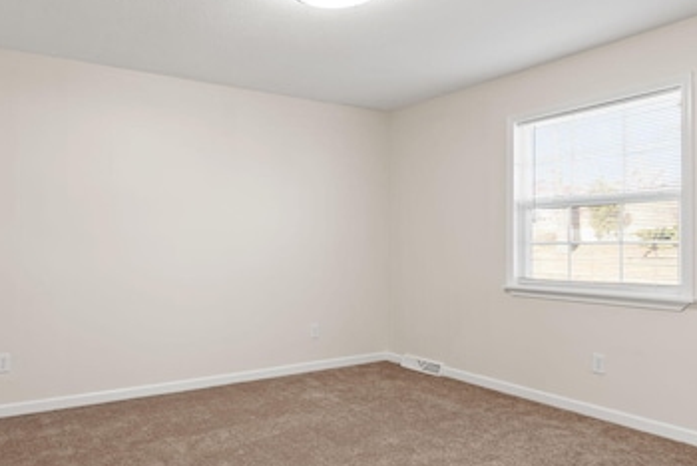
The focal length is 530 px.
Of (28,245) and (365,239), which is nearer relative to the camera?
(28,245)

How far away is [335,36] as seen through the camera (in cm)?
343

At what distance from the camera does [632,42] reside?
3732mm

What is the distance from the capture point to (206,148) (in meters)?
4.23

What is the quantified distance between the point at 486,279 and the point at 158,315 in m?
2.68

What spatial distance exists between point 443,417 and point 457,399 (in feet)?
1.52

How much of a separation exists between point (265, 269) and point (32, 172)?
2.05m

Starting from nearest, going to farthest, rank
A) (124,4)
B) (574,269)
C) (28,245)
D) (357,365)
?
(124,4) → (28,245) → (574,269) → (357,365)

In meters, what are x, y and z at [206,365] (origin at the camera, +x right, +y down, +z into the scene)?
(-1.19, 1.09, 4.18)

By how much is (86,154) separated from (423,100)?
3054 millimetres

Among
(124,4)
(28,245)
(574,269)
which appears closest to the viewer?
(124,4)

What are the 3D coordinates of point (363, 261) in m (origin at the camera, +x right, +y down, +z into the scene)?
(0.10, 0.29, 5.30)

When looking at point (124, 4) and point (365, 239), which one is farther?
point (365, 239)

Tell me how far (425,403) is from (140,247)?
2.43 m

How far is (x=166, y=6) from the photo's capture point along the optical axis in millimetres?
2816

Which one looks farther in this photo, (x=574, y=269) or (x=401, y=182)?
(x=401, y=182)

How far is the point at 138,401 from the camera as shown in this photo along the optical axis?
3.70m

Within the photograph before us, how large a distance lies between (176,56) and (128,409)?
8.30 ft

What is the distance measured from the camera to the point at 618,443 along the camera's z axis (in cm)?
341

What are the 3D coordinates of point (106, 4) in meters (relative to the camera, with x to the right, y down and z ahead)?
(-1.34, -1.26, 2.73)

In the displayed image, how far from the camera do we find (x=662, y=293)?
3647mm

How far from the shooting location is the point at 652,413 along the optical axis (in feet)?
11.9

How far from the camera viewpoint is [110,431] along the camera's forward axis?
307 cm
